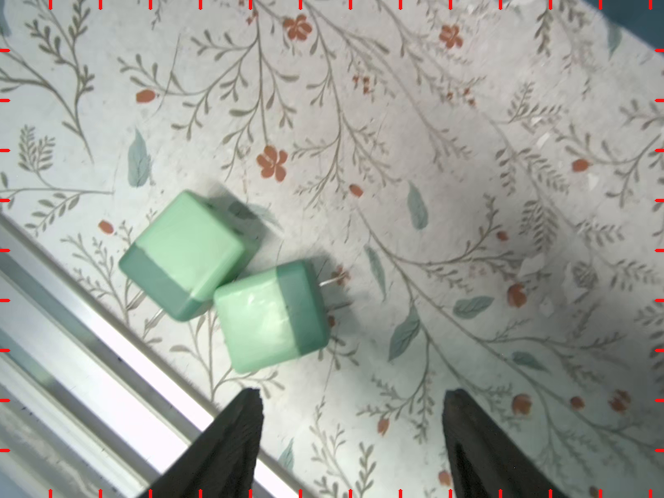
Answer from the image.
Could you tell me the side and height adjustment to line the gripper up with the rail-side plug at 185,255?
left: 3.1 inches, then up: 1.1 inches

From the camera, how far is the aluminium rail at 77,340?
about 5.9 inches

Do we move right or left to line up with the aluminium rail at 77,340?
left

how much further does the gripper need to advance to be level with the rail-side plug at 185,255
about 1.9 inches

